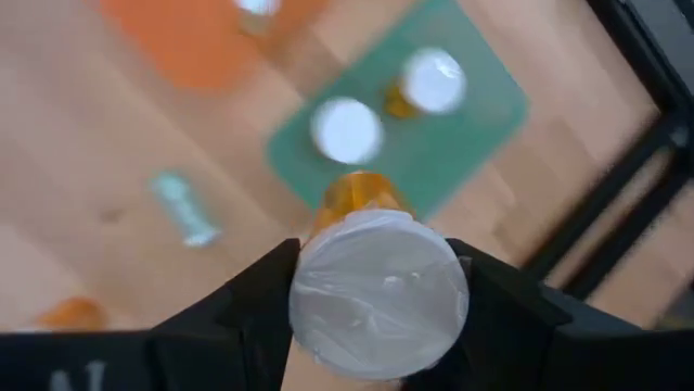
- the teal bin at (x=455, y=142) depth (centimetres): 34.4
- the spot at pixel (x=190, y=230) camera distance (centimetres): 29.5
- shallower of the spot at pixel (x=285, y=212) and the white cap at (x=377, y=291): white cap at (x=377, y=291)
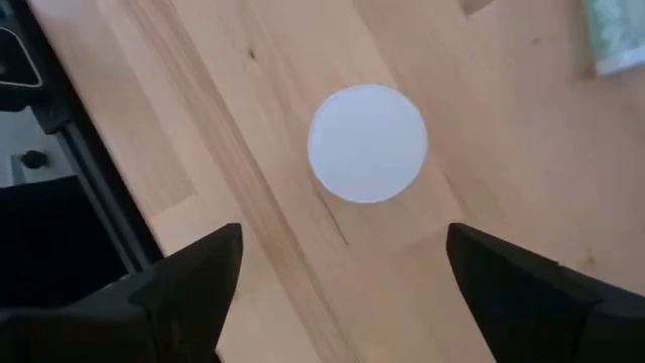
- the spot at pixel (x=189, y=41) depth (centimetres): 20.5
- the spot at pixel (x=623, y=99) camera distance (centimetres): 16.2
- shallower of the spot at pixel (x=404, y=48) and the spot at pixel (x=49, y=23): spot at pixel (x=404, y=48)
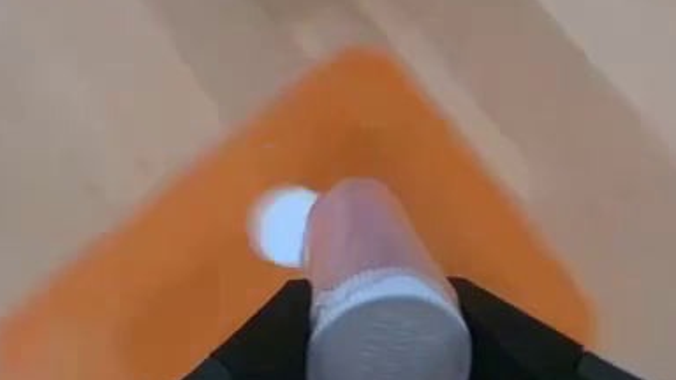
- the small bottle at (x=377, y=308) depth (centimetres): 8.5
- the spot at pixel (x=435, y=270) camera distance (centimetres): 9.9
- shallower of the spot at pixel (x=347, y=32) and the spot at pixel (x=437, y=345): spot at pixel (x=437, y=345)
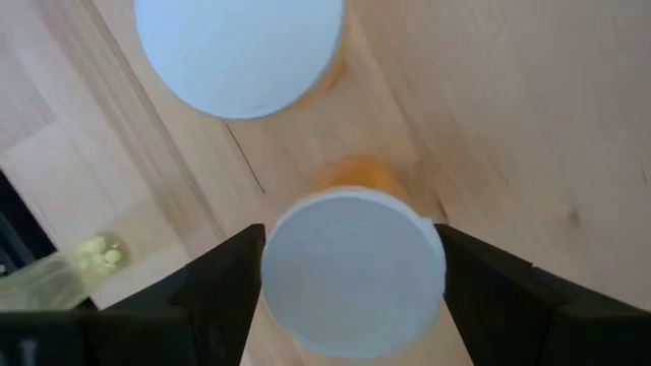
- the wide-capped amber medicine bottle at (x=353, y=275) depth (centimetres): 7.9
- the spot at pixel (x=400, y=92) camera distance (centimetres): 13.1
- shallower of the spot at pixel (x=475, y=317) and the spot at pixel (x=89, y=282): spot at pixel (x=475, y=317)
